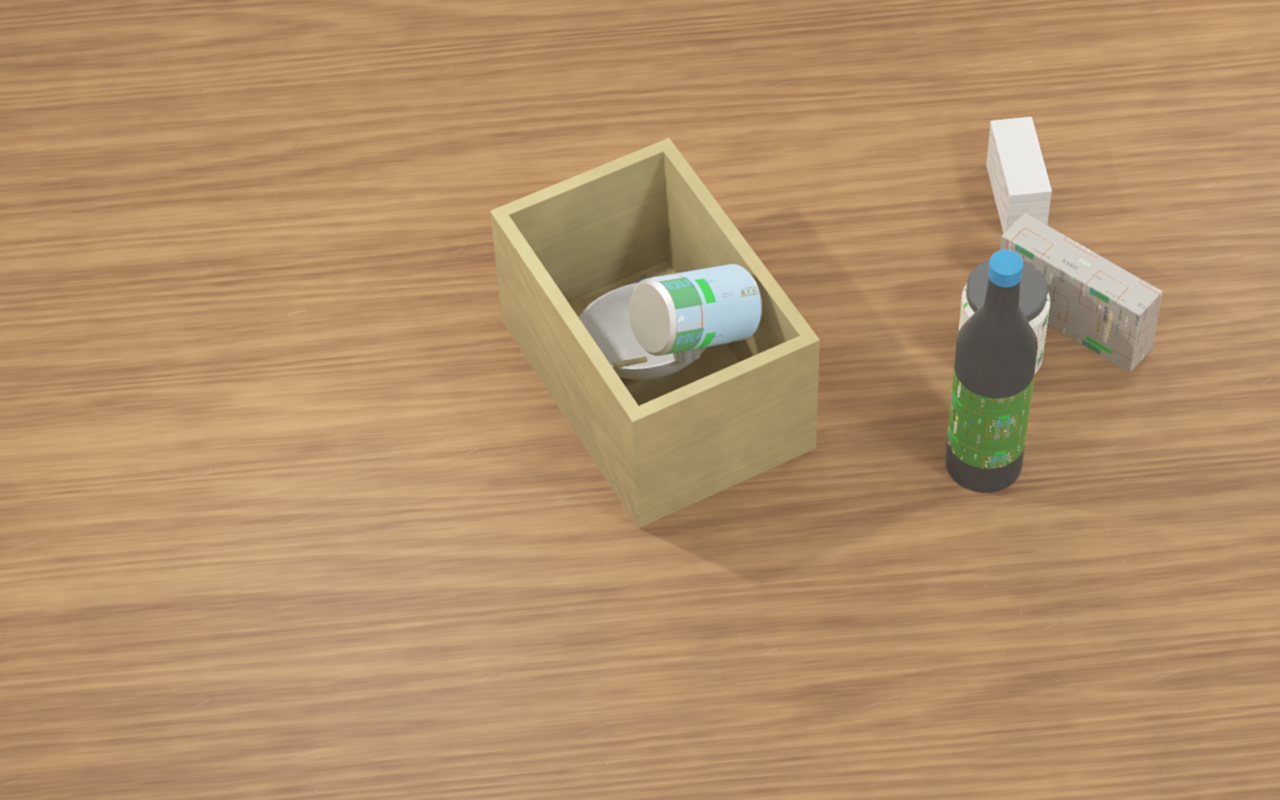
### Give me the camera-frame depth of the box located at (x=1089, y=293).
Approximately 2.79 meters.

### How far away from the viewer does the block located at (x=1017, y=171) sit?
Approximately 2.91 meters.

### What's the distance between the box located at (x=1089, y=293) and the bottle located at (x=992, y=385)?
Approximately 0.24 meters.

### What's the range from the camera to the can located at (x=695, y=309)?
Approximately 2.63 meters.

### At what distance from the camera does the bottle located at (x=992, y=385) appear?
Approximately 2.61 meters.

